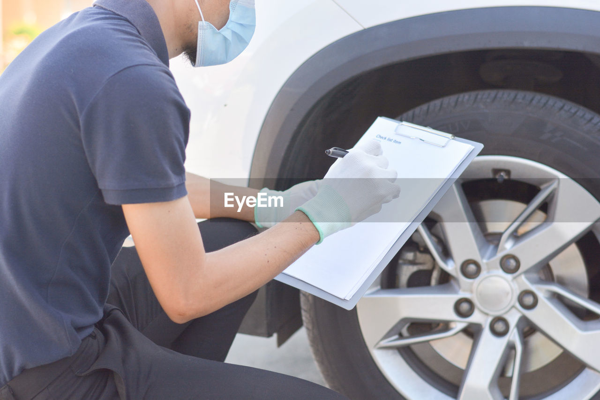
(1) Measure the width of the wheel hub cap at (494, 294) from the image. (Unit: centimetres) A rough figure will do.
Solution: 6
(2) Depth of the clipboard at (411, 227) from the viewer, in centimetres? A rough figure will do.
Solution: 123
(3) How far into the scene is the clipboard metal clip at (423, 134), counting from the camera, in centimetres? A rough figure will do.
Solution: 131
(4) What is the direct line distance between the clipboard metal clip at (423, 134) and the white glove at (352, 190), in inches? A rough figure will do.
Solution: 7
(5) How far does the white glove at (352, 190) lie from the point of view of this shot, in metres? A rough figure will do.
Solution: 1.19
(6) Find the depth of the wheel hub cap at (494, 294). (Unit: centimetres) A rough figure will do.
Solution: 134
